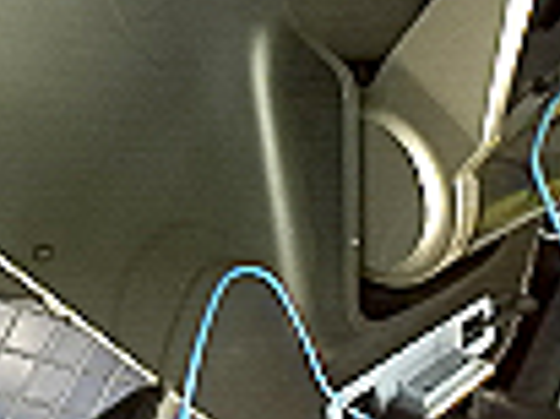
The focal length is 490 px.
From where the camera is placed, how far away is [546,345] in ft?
3.672

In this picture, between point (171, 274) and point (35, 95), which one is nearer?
point (35, 95)

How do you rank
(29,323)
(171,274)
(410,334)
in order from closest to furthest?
(171,274) → (410,334) → (29,323)

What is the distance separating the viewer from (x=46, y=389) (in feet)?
1.837

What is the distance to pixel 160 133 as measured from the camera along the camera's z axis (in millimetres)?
259

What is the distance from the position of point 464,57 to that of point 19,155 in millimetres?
223

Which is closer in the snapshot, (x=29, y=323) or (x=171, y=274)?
(x=171, y=274)

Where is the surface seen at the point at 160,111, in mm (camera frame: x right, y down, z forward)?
(-65, -53, 259)

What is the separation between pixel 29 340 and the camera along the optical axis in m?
0.535

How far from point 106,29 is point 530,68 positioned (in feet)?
0.681

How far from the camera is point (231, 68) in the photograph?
0.284 m

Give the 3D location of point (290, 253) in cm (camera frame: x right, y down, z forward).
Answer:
(0.6, 2.9, 32.2)

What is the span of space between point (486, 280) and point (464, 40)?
294 millimetres

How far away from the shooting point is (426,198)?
27.6 cm

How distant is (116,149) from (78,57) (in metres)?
0.048

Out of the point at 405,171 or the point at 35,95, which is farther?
the point at 405,171

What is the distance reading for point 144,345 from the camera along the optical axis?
26.2 cm

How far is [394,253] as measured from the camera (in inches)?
11.94

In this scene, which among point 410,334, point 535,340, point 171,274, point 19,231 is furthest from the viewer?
point 535,340

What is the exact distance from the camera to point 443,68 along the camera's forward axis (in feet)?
0.864

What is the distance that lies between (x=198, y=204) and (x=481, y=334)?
0.337 meters

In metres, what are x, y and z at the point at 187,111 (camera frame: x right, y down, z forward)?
(-0.052, -0.055, 0.269)

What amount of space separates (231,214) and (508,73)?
162 millimetres
